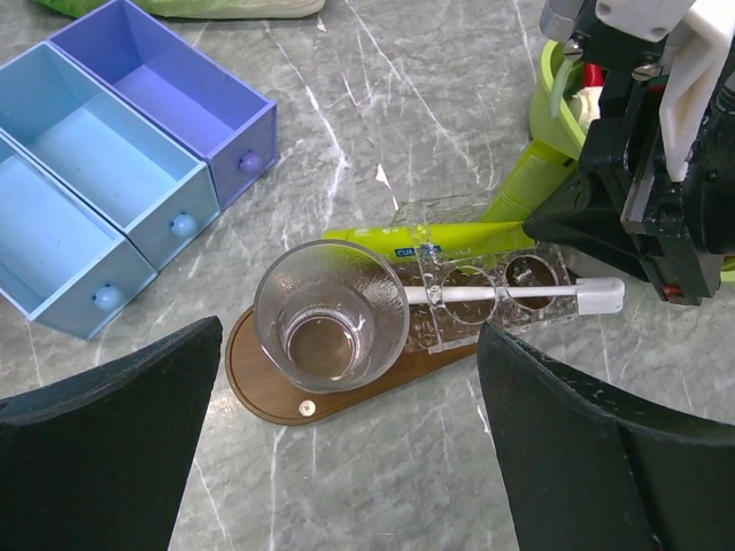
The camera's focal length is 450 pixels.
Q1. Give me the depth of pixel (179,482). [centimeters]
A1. 11.8 cm.

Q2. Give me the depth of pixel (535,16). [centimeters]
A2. 54.3 cm.

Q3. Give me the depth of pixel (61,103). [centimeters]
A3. 38.3 cm.

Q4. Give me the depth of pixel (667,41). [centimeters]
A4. 12.8 cm.

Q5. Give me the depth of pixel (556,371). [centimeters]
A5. 9.9 cm.

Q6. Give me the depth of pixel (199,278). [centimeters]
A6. 37.1 cm.

